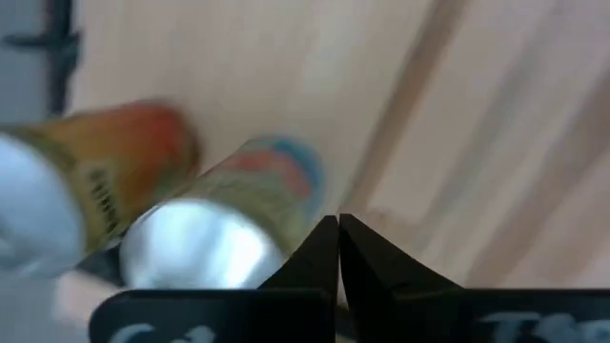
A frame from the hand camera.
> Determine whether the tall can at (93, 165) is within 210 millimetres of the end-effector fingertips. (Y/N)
Y
